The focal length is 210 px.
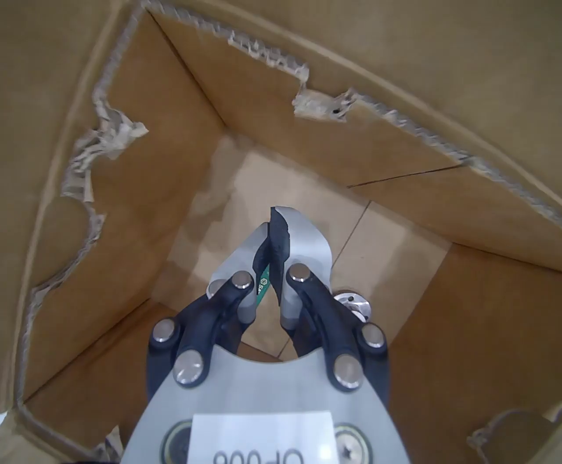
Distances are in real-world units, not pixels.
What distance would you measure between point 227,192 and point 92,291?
0.475ft

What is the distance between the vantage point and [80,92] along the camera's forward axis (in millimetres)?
74

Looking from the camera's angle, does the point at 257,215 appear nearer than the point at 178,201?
No

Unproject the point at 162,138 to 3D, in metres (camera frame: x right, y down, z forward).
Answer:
(-0.068, -0.056, 0.133)

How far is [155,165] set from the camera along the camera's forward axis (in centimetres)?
13.9

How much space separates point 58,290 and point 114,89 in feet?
0.346

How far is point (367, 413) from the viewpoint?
49 mm

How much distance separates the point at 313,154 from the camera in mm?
172

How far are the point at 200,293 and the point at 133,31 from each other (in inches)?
9.32

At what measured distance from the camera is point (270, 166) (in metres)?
0.229

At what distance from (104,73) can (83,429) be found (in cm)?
19.7

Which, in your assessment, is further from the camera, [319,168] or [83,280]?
[319,168]

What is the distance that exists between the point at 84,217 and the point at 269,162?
16.8cm

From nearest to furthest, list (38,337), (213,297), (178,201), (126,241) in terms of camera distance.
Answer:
(213,297), (38,337), (126,241), (178,201)

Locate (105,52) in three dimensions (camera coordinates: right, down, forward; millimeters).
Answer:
(-62, -67, 75)

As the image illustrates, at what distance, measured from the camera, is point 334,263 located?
0.242 m

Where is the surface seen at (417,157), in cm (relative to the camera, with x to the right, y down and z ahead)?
(7.3, -3.4, 9.9)

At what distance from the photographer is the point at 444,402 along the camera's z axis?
0.554ft

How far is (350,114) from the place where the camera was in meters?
0.091

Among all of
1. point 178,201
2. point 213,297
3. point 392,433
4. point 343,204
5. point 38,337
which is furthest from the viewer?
point 343,204

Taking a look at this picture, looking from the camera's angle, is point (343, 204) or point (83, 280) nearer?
point (83, 280)

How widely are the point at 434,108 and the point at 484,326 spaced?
20.9 cm

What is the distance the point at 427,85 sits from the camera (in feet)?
0.217
